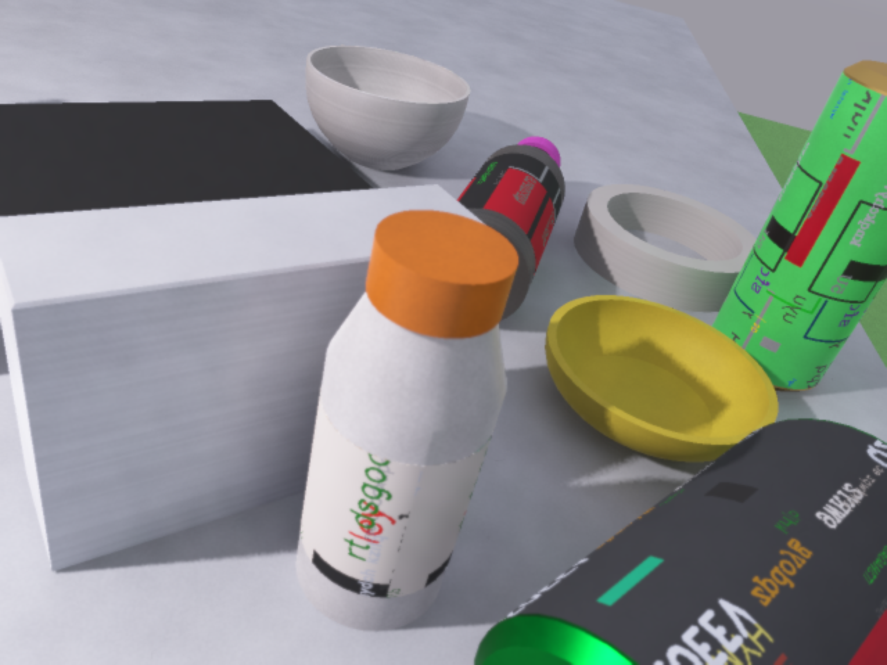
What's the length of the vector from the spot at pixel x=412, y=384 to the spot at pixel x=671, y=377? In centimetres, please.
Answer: ~19.8 cm
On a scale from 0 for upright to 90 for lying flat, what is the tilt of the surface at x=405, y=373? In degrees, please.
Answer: ~21 degrees
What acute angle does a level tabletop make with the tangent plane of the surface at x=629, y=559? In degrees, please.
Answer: ~40 degrees
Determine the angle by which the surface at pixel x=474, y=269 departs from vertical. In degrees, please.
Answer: ~90 degrees
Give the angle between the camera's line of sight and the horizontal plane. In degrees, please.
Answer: ~34 degrees
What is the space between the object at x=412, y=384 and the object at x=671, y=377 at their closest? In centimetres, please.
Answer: ~7.4 cm
